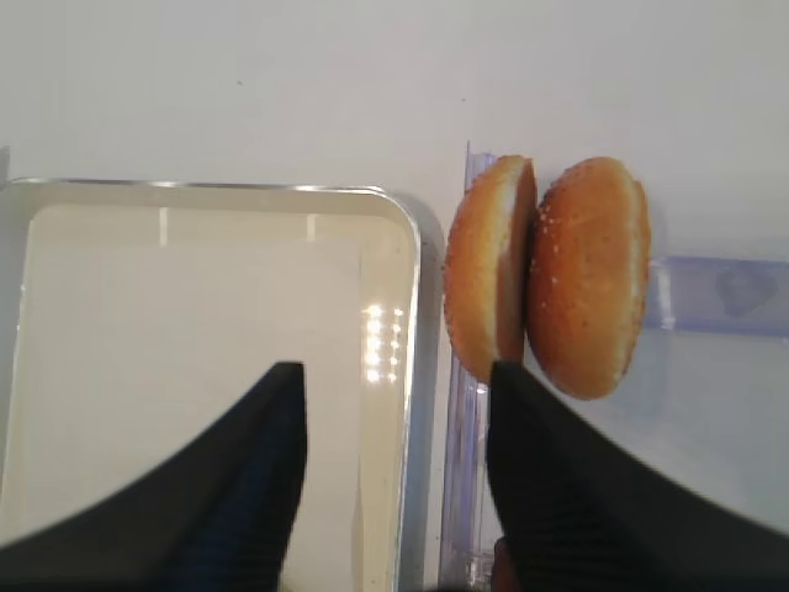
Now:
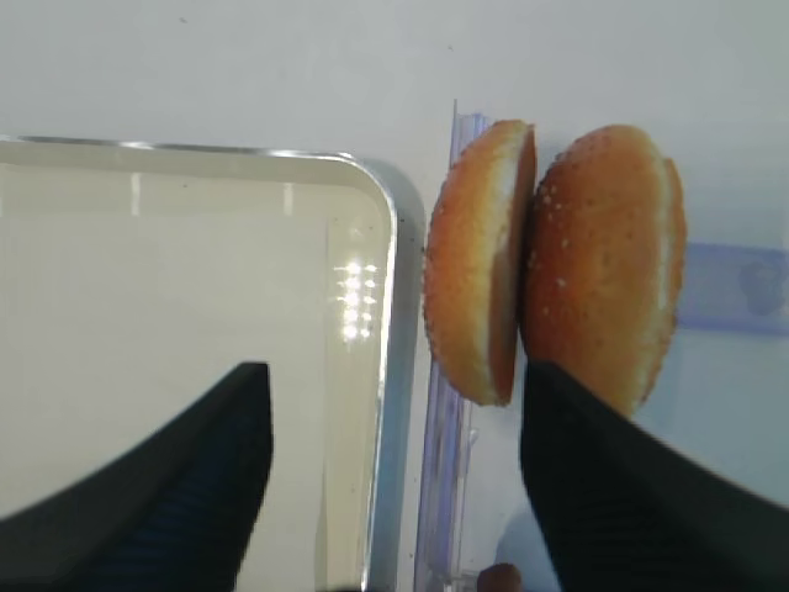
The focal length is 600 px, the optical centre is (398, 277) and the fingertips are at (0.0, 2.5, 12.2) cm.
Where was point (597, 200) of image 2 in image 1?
[580, 214]
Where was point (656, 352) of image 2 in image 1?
[631, 331]
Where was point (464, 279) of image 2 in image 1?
[475, 276]
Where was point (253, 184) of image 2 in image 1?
[291, 216]
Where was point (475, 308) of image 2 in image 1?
[484, 300]
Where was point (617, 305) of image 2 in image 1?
[598, 294]
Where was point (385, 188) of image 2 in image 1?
[410, 215]
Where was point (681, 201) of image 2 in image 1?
[646, 213]
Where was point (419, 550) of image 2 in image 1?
[444, 532]
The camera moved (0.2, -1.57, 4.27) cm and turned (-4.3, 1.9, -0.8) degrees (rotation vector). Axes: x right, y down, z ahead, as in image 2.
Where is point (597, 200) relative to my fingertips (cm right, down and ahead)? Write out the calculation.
In image 1: (580, 214)
Lens distortion: small
Without the rotation = (580, 214) rotated by (4.3, -1.9, 0.8) degrees = (561, 171)
Parallax in x = 561 - 597 = -36 px
Pixels from centre = 561 - 398 = 163 px
Depth = (focal length * move right - pixels from centre * move ahead) / parallax = (600 * 0.2 - 163 * 4.27) / (-36) = (120 - 696.01) / (-36) = -576.01 / (-36) = 16.0 cm
Right of the camera = (x - centre x) * depth / focal length = (597 - 398) * 16.0 / 600 = 5.3 cm
Down from the camera = (y - centre y) * depth / focal length = (200 - 277) * 16.0 / 600 = -2.1 cm
From the fingertips = (right, down, depth) - fingertips = (5.3, -2.1, 16.0) - (0.0, 2.5, 12.2) = (5.3, -4.6, 3.8) cm
If I closed now, would that point be between the fingertips? no
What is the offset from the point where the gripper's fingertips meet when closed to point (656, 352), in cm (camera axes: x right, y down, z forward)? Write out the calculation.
In image 1: (631, 331)
Lens distortion: small
Without the rotation = (631, 331) rotated by (4.3, -1.9, 0.8) degrees = (607, 288)
Parallax in y = 288 - 352 = -64 px
Pixels from centre = 288 - 277 = 11 px
Depth = (focal length * move down - pixels from centre * move ahead) / parallax = (600 * (-1.57) - 11 * 4.27) / (-64) = (-942 - 46.97) / (-64) = -988.97 / (-64) = 15.5 cm
Right of the camera = (x - centre x) * depth / focal length = (656 - 398) * 15.5 / 600 = 6.7 cm
Down from the camera = (y - centre y) * depth / focal length = (352 - 277) * 15.5 / 600 = 1.9 cm
From the fingertips = (right, down, depth) - fingertips = (6.7, 1.9, 15.5) - (0.0, 2.5, 12.2) = (6.7, -0.6, 3.3) cm
If I closed now, would that point be between the fingertips? no
